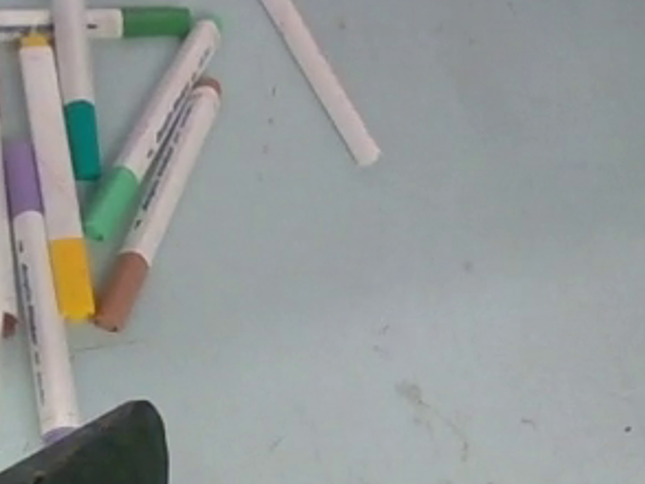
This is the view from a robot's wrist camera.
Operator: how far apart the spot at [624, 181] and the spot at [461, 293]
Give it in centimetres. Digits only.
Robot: 12.6
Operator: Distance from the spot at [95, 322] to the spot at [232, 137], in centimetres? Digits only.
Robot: 10.6
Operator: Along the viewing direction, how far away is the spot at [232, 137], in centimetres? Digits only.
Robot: 42.7
